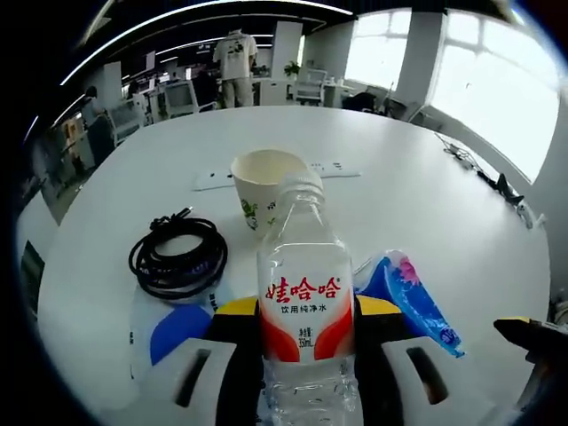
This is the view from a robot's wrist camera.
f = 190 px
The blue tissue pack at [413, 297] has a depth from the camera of 16.3cm.
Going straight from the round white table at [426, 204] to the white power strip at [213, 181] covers 38.2cm.
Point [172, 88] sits 132.9cm from the camera.
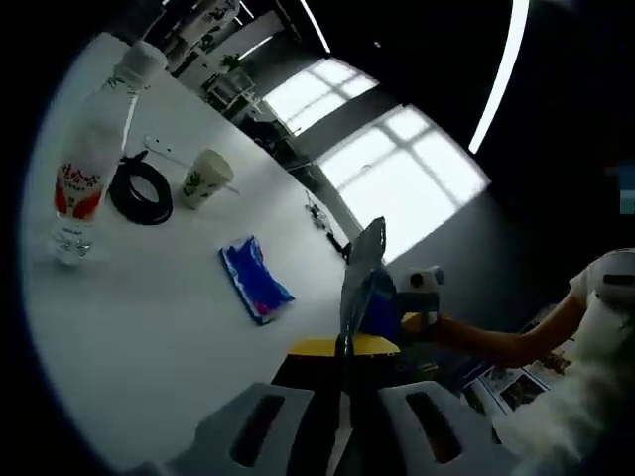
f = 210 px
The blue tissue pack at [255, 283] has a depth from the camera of 30.8cm.
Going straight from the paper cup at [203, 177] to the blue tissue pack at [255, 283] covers 18.3cm.
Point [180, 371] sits 12.2cm from the camera.
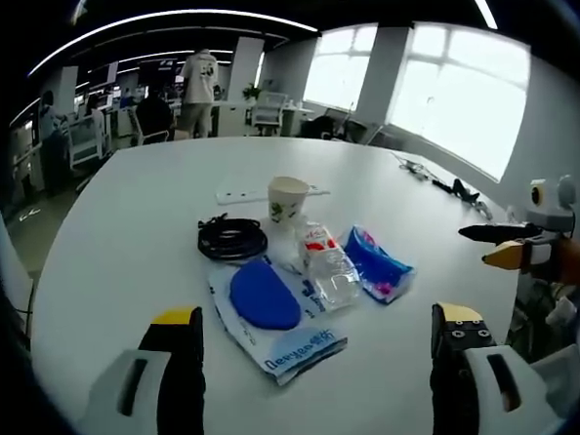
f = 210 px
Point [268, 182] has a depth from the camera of 54.0cm.
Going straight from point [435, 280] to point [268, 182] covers 45.9cm.
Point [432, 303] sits 26.6cm from the camera.
